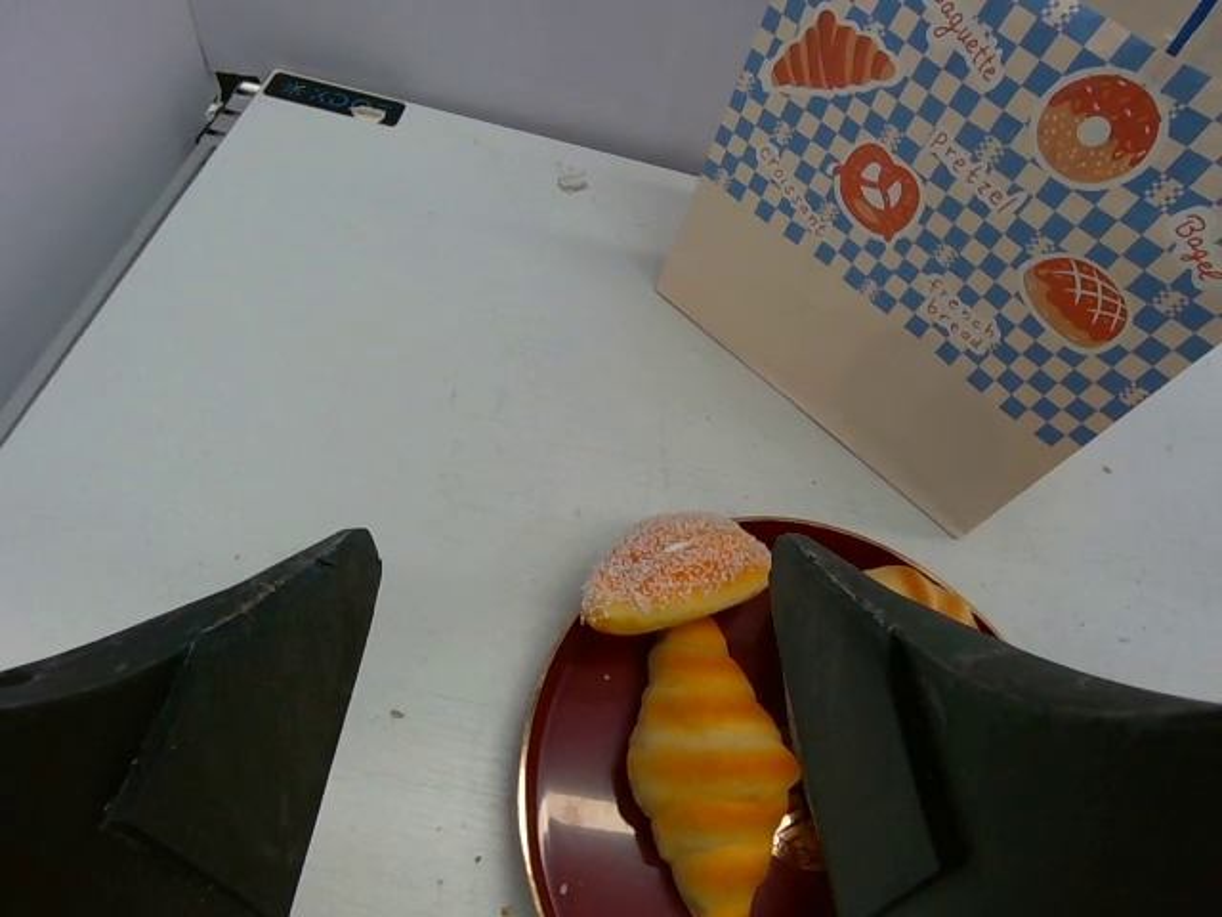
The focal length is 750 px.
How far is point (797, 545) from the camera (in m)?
0.134
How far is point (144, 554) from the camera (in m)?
0.395
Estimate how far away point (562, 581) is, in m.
0.431
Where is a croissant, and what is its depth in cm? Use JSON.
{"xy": [715, 772], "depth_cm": 34.1}
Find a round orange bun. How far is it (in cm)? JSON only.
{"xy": [680, 568], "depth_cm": 36.4}
